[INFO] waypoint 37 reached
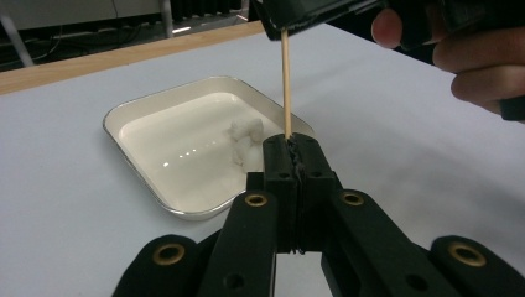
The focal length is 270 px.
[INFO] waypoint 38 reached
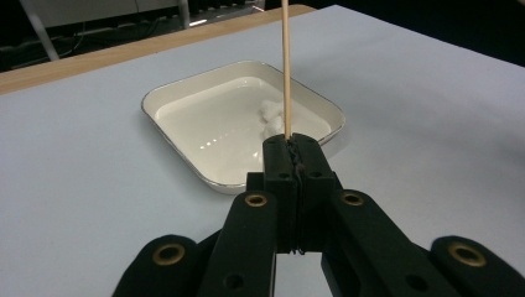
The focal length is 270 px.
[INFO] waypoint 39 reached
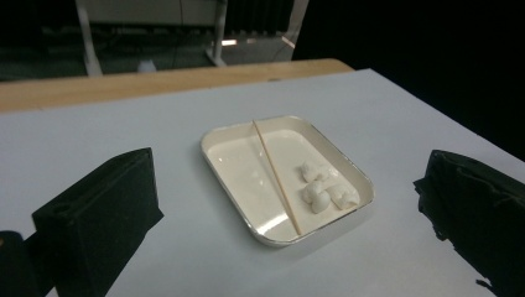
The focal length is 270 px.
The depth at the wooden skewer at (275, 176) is 29 centimeters.
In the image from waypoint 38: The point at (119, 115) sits 26 centimeters from the camera.
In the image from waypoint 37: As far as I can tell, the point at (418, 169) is 26 centimeters from the camera.
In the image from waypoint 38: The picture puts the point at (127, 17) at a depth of 194 centimeters.
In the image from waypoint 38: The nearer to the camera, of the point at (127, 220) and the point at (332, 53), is the point at (127, 220).
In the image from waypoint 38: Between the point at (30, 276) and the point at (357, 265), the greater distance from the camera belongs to the point at (30, 276).
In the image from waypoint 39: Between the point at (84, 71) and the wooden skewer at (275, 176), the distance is 162 centimeters.
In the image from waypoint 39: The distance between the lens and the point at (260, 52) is 227 centimeters.
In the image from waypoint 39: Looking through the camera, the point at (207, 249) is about 22 centimeters away.
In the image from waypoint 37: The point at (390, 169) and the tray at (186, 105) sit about 22 centimeters from each other.
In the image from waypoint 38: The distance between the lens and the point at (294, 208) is 8 centimeters.
